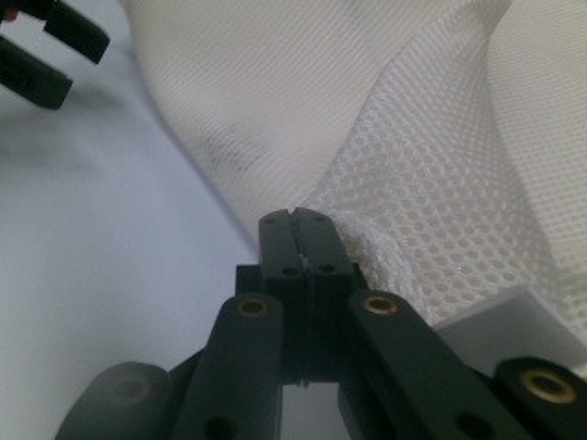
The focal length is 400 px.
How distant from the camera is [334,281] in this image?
0.079 meters

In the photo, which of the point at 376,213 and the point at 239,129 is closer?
the point at 376,213

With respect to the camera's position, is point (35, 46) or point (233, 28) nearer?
point (233, 28)

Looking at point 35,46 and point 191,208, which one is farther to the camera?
point 35,46

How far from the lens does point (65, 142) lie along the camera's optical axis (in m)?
0.247

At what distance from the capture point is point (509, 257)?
108 mm

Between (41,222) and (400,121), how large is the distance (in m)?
0.189

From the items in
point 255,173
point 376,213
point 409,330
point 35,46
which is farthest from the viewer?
point 35,46

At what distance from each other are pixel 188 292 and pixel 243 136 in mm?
82

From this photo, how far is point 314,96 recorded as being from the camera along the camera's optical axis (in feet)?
0.698

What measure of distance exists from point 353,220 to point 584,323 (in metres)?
0.072

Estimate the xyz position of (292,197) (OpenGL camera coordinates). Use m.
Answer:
(-0.001, 0.010, -0.171)

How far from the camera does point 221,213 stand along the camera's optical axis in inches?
8.02

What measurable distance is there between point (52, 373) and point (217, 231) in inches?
3.66

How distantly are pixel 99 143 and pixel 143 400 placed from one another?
231 mm

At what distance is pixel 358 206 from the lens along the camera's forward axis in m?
0.132

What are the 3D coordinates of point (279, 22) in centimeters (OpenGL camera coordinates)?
(-0.8, 11.0, -22.3)

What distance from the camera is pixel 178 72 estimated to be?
23.3 cm

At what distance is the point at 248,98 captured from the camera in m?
0.218

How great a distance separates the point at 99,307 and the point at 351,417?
142mm

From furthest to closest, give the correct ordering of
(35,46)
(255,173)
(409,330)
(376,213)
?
(35,46)
(255,173)
(376,213)
(409,330)

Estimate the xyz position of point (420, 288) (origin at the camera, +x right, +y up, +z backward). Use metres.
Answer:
(0.032, -0.018, -0.106)

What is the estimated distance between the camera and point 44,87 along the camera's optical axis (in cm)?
20.3
